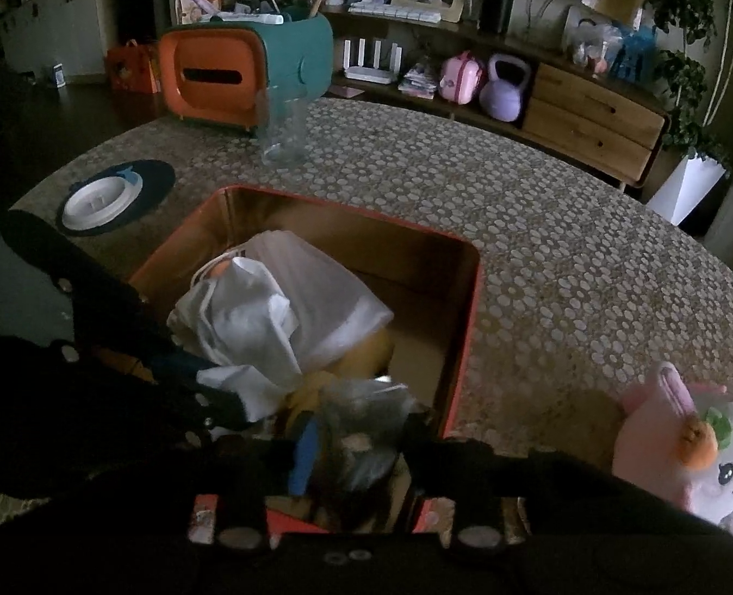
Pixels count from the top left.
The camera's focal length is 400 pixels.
nearer to lens (the orange box near (469, 304) / the grey translucent pouch near (365, 413)) ... grey translucent pouch
estimated 3D distance, the surface at (441, 79) to the pink bunny plush near (696, 446) (cm) ... 157.0
the white cloth bag near (256, 326) depth (cm) ... 19.4
